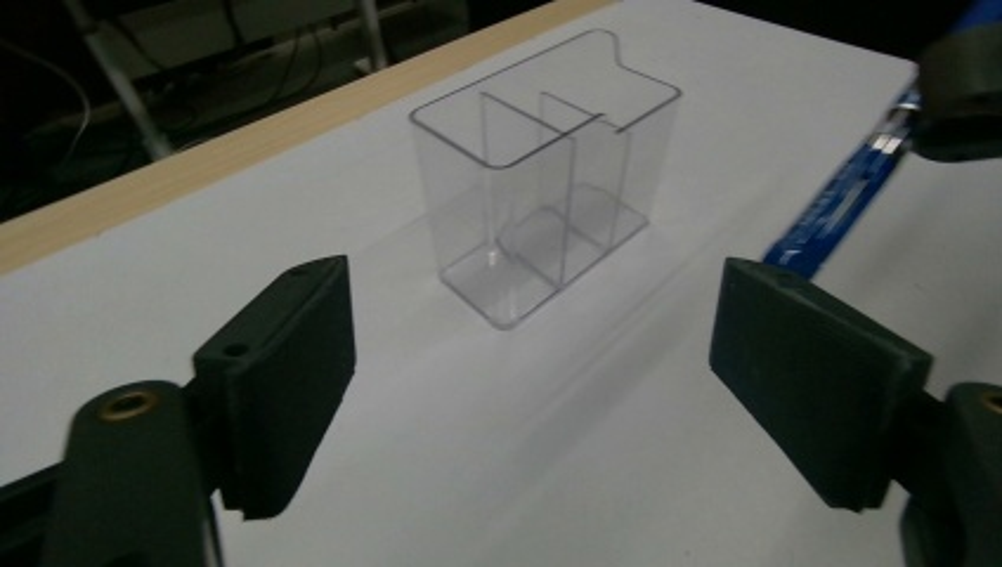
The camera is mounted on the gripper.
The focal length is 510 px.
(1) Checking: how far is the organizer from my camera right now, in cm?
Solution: 21.3
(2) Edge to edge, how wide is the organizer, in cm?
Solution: 13.3
